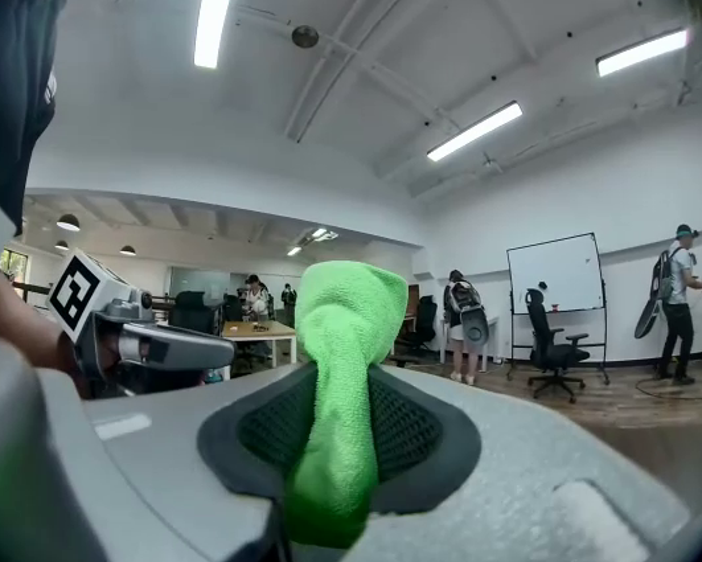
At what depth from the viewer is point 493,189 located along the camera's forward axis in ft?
8.852

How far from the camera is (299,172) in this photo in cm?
239.7

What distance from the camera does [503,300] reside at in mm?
2713

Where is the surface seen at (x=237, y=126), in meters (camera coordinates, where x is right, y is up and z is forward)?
(-1.455, 1.967, 1.913)

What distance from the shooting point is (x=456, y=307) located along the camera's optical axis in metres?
2.282

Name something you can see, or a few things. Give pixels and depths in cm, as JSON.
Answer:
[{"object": "cloth", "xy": [344, 385], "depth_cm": 9.0}]

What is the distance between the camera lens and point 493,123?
1418mm

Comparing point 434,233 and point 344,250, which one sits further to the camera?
point 344,250

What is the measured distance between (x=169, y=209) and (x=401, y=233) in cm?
514.3

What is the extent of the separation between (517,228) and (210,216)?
6124 millimetres

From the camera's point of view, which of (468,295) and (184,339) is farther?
(468,295)

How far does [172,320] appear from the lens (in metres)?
1.484

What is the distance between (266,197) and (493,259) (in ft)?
11.164

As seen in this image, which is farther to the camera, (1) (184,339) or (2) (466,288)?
(2) (466,288)

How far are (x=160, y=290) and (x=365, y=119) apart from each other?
6.260m

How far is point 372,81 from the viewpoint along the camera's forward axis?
5.277ft

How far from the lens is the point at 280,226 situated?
198.44 inches

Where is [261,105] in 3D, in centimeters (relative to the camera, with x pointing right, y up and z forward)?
(-110.4, 215.9, 180.4)
